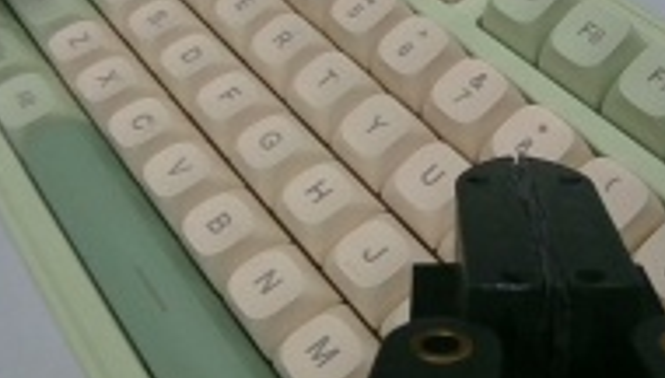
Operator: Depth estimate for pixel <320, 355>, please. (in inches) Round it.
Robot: 5 inches
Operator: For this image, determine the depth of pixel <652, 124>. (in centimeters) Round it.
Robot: 14 centimeters
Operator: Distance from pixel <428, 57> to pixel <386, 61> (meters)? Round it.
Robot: 0.01 meters
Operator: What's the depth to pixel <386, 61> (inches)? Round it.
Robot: 7 inches
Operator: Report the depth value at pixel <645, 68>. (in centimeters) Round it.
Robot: 14 centimeters
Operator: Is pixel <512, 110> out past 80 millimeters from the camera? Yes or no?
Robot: yes
